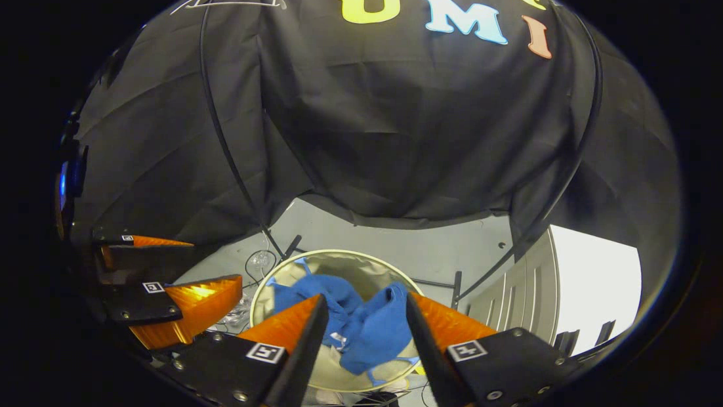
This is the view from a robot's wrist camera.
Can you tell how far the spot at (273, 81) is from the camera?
79.2 centimetres.
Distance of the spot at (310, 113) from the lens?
81.9 centimetres.
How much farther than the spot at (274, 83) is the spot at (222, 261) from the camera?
25.2 centimetres.
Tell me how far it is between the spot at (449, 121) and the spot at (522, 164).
47.8 centimetres.
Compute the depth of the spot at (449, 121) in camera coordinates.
72.6 centimetres.
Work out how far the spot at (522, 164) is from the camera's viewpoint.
80.2 centimetres.
